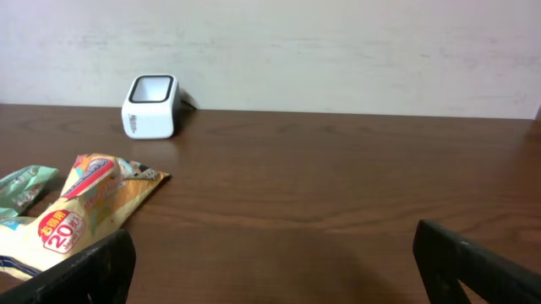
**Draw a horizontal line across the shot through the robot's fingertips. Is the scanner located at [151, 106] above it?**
yes

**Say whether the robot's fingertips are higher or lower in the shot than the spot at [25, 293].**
higher

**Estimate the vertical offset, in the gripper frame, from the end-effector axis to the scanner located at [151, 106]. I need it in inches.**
2.1 down

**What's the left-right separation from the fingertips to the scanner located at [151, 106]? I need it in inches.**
7.9 to the left

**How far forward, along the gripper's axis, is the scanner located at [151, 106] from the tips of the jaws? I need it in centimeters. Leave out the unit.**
38.3

